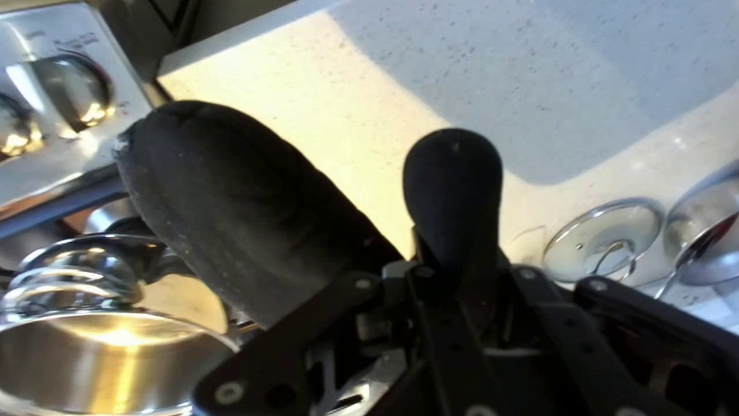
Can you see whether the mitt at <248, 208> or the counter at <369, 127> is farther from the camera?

The counter

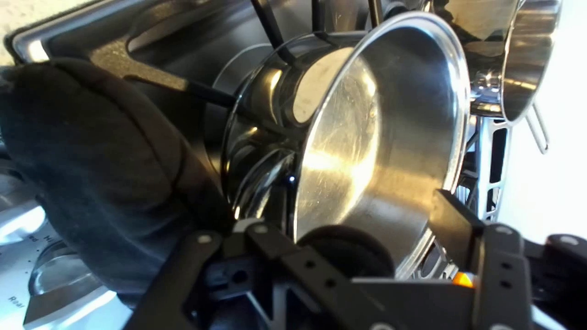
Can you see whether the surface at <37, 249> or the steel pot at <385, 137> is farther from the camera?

The steel pot at <385, 137>

